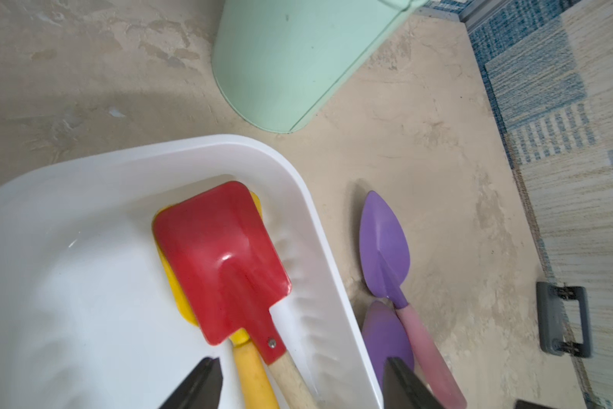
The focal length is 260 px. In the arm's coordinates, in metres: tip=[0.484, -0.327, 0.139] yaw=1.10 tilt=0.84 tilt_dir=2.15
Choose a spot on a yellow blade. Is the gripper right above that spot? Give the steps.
Yellow blade: at (180, 298)
Spot straight below the gripper: (237, 334)
Error right in the picture ≈ -0.036 m
Error up in the picture ≈ 0.022 m
Picture right, in the arm's axes = (cos(yaw), sin(yaw)) = (cos(1.10), sin(1.10)) = (0.454, 0.891)
Picture up, in the arm's axes = (-sin(yaw), cos(yaw)) = (-0.891, 0.454)
Move = error right · picture right + error up · picture up = -0.036 · (0.454, 0.891) + 0.022 · (-0.891, 0.454) = (-0.036, -0.022) m
Target = tip + move = (0.484, -0.327) + (-0.036, -0.022) = (0.448, -0.349) m
Distance to move = √((-0.036)² + (-0.022)²) = 0.042 m
Lined up (within 0.02 m)? 0.042 ≥ 0.02, so no
